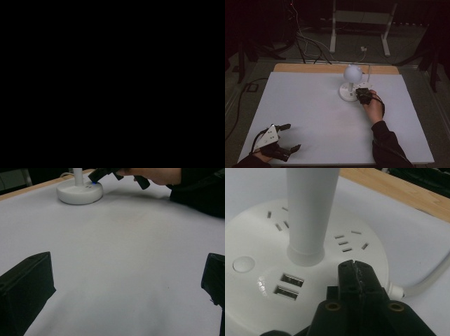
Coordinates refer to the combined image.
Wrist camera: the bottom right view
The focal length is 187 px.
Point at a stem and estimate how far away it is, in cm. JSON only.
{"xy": [310, 207], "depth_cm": 8.5}
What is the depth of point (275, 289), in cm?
10.5
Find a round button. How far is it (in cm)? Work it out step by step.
Position in the image: (243, 265)
Endpoints: (233, 264), (254, 264)
Span in the image = 254 − 233 = 21 px
Physical span ≈ 1.2 cm
Distance = focal length × physical span ÷ span in the image = 187 × 1.2 ÷ 21 = 10.7 cm
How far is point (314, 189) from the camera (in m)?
0.077
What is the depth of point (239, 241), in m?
0.119
